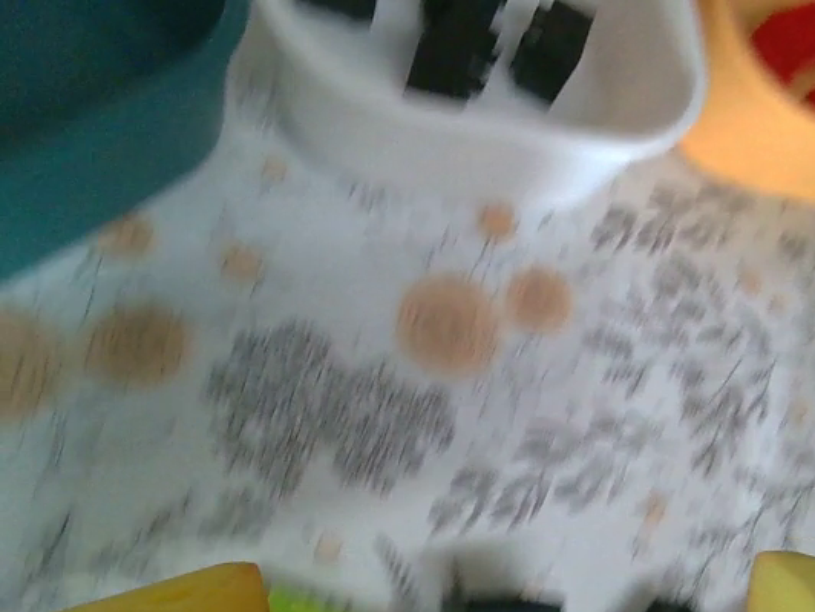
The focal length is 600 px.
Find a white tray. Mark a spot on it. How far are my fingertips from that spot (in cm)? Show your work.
Where the fingertips would meet: at (506, 587), depth ≈ 9.4 cm
White tray: at (631, 98), depth ≈ 27.5 cm
Forward = object depth - fingertip depth = 27.5 - 9.4 = 18.1 cm
Right of the fingertips ≈ 6.1 cm
Down from the fingertips ≈ -15.9 cm
Straight-line distance = √(forward² + right² + down²) = √(18.1² + 6.1² + (-15.9)²) = 24.9 cm
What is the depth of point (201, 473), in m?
0.189
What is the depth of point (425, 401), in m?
0.222
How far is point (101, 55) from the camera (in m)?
0.210
